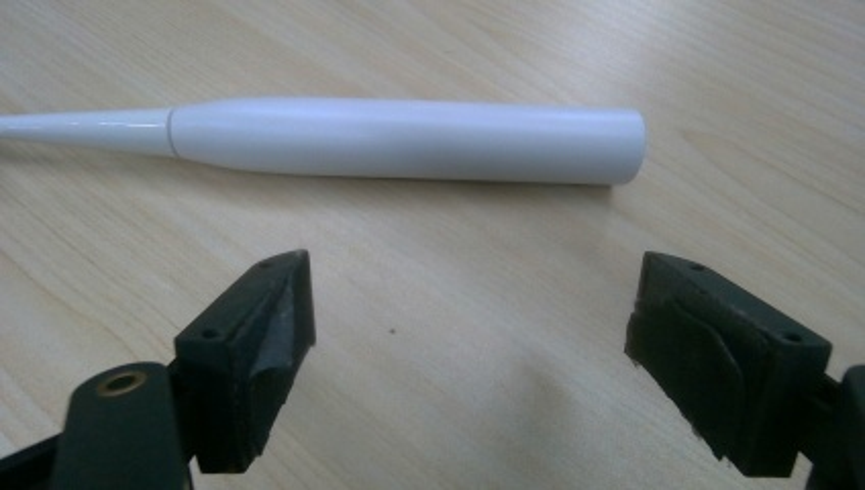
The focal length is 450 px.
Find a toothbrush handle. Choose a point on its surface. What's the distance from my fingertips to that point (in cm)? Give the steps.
Where the fingertips would meet: pixel (466, 270), depth ≈ 11.2 cm
Toothbrush handle: pixel (409, 141), depth ≈ 13.9 cm
Forward = object depth - fingertip depth = 13.9 - 11.2 = 2.7 cm
Right of the fingertips ≈ -1.6 cm
Down from the fingertips ≈ -3.9 cm
Distance = √(forward² + right² + down²) = √(2.7² + (-1.6)² + (-3.9)²) = 5.0 cm
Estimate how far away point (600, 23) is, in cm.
20.3
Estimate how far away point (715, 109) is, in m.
0.185
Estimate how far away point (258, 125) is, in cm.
13.7
